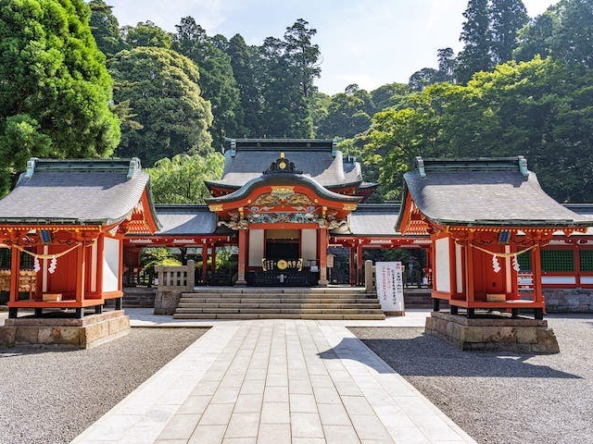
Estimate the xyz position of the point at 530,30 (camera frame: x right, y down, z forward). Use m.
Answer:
(23.44, -19.19, 44.45)

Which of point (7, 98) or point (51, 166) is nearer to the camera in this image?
point (51, 166)

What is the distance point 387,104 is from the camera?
2560 inches

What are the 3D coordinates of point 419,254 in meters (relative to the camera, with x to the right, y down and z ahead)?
(8.30, 2.23, 29.82)

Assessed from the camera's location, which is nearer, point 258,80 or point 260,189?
point 260,189

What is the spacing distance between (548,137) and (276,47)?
133 feet

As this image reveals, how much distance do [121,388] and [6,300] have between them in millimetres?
15483

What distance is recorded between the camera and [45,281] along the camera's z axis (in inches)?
419

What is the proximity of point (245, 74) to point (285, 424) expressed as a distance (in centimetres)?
5792

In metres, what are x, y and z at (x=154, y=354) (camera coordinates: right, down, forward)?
(-2.85, 2.66, 8.67)

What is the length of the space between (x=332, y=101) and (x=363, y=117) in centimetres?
761

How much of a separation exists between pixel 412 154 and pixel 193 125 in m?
20.2

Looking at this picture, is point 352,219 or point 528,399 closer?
point 528,399

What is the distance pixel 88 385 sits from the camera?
6497mm

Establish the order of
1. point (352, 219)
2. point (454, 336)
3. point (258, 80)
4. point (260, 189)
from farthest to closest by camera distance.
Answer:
point (258, 80) → point (352, 219) → point (260, 189) → point (454, 336)

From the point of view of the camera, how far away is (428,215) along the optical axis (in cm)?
996

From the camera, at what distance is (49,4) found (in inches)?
804

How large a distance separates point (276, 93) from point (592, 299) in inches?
1743

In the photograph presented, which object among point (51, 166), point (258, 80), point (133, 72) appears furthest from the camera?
point (258, 80)

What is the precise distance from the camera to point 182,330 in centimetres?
1197

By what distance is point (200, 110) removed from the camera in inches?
1616

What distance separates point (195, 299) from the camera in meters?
15.2

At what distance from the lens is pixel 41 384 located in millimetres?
6577
